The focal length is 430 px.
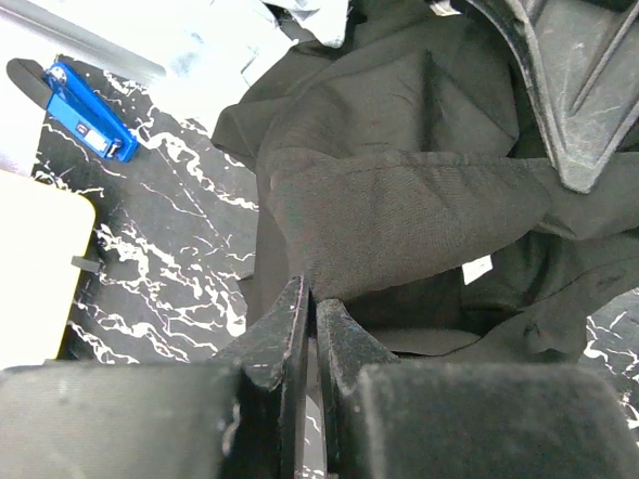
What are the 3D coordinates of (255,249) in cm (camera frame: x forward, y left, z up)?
(42.9, 6.4, -1.0)

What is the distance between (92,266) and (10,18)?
11.25 inches

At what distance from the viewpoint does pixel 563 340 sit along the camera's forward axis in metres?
0.298

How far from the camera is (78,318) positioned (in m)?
0.540

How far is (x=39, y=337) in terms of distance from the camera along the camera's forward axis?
513 millimetres

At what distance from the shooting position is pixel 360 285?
13.3 centimetres

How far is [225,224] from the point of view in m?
0.439

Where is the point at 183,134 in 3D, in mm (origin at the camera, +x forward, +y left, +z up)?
(444, 142, 110)

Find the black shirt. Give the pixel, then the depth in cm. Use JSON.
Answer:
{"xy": [412, 207], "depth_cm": 14.4}

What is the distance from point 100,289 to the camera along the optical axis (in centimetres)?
51.9

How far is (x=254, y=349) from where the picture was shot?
0.280ft

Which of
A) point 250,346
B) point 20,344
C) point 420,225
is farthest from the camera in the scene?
point 20,344

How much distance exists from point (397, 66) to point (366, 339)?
18.9 centimetres

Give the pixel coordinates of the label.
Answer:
(476, 269)

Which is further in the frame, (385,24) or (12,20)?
(385,24)

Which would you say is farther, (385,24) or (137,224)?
(137,224)

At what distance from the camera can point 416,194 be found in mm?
146

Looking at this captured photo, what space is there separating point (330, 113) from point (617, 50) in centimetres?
12.8

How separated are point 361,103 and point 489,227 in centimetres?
10.0
